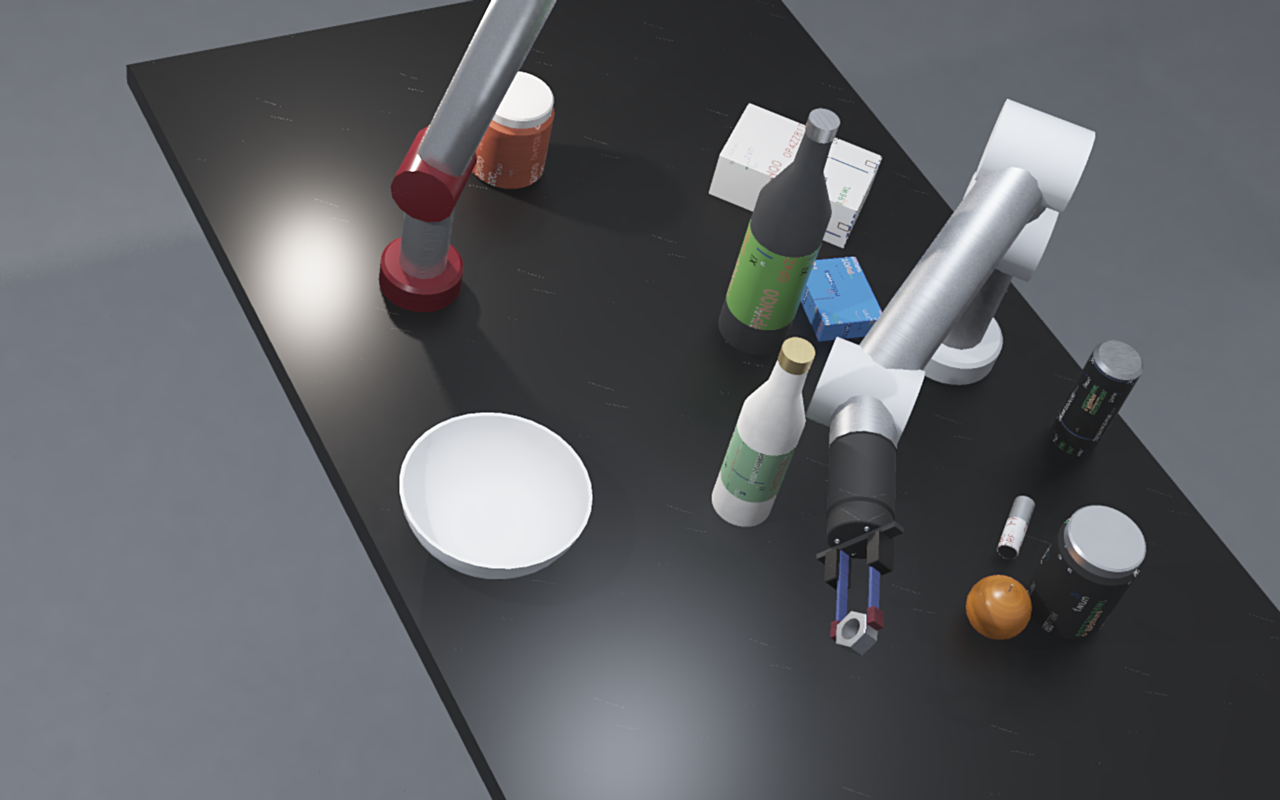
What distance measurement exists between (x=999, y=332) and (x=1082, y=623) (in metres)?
0.371

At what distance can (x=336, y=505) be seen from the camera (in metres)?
2.724

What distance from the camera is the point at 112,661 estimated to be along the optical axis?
249.3 centimetres

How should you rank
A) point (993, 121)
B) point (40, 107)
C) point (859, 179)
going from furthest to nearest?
point (993, 121)
point (40, 107)
point (859, 179)

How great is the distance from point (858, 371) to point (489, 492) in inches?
14.62

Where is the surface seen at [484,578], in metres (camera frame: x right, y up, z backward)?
(-0.145, -0.166, -1.707)

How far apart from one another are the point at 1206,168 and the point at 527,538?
2.313 meters

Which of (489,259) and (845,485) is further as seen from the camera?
(489,259)

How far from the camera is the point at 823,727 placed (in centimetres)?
167.1

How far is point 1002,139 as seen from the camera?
1762 millimetres

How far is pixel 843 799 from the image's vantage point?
1.628 meters

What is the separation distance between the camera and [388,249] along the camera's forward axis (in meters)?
1.904

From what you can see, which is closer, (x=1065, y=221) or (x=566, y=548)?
(x=566, y=548)

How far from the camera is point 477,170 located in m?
2.033

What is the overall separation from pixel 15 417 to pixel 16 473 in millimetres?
104

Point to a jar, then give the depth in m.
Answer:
(517, 136), 1.977 m

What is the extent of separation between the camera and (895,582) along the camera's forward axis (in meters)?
1.792

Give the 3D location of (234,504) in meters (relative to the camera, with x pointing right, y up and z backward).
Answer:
(-0.595, -0.153, -2.692)
